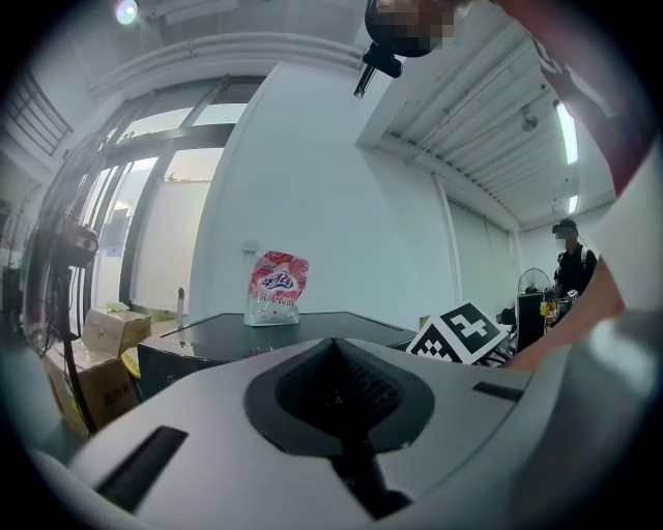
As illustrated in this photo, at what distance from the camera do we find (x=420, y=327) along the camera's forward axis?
127.0cm

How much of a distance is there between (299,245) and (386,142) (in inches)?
62.21

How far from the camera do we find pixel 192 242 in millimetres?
1138

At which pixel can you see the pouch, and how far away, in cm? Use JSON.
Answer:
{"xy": [275, 290], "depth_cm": 48.8}

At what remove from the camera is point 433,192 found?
170.1 centimetres

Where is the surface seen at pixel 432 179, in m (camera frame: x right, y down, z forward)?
(1.363, -1.142, 1.759)

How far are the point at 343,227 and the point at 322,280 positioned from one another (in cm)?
44.3

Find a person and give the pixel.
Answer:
(572, 265)

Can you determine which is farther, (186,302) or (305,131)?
(305,131)

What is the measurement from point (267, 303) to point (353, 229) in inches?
37.04

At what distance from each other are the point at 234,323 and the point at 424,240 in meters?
1.680

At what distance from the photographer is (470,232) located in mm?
2115

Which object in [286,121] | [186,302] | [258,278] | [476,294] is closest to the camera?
[258,278]

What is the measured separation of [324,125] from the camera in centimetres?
135.8

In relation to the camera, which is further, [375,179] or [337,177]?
[375,179]

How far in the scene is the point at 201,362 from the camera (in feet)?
0.585

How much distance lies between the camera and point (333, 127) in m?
1.384

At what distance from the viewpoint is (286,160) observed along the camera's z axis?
45.56 inches

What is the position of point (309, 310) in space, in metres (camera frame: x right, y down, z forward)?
(-0.152, 0.314, 1.026)
